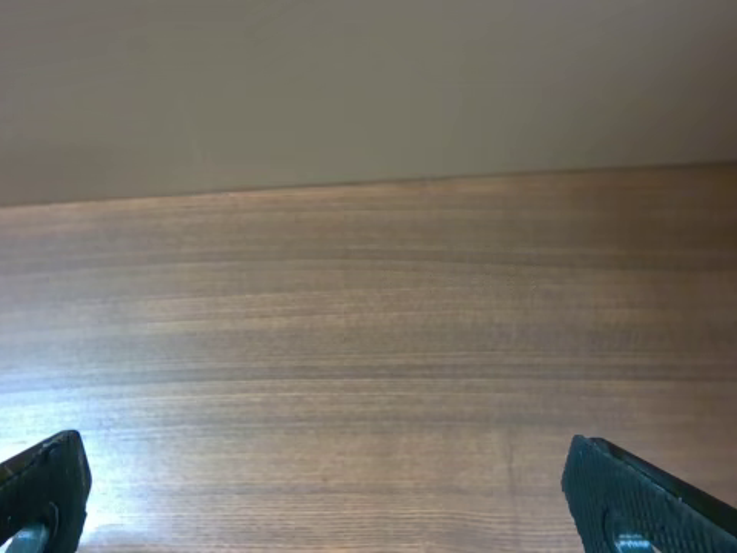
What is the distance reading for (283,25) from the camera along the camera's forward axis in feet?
1.327

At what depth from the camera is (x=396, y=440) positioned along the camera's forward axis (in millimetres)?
440

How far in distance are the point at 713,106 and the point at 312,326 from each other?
463 millimetres

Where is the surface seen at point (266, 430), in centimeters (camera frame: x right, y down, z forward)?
(-9.2, 13.9, 44.3)

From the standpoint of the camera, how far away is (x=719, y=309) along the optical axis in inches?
19.81

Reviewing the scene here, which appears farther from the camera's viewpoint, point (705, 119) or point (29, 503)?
point (705, 119)

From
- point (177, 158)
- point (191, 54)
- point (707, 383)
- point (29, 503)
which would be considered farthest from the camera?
point (177, 158)

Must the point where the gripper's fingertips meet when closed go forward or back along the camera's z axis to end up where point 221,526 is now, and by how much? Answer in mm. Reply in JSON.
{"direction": "forward", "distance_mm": 310}

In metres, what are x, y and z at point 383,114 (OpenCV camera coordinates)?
(0.014, -0.162, 0.498)

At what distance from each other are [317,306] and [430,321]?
0.376 feet

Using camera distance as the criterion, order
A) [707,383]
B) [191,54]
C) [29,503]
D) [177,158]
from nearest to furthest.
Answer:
[29,503]
[191,54]
[707,383]
[177,158]

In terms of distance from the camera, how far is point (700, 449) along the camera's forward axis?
0.437 metres

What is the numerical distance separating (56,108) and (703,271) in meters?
0.662

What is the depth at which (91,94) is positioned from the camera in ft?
1.466

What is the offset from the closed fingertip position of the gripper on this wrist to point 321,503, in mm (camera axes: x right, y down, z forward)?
(-34, 155, 319)

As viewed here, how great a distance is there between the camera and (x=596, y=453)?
0.290ft

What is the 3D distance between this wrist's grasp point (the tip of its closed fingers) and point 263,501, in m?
0.365

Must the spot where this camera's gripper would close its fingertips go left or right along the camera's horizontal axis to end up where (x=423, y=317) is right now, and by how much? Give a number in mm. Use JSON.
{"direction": "right", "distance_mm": 59}

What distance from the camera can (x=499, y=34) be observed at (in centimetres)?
43.0

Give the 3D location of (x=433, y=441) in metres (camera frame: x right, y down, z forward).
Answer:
(0.056, 0.144, 0.439)

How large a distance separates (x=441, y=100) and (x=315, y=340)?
0.264 meters

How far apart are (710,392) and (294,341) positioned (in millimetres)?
382

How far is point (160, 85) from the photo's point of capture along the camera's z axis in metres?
0.445

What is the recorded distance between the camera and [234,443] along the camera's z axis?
0.438 m

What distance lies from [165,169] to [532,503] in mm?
488

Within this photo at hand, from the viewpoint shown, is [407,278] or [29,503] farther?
[407,278]

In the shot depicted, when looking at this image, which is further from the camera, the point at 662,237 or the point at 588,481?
the point at 662,237
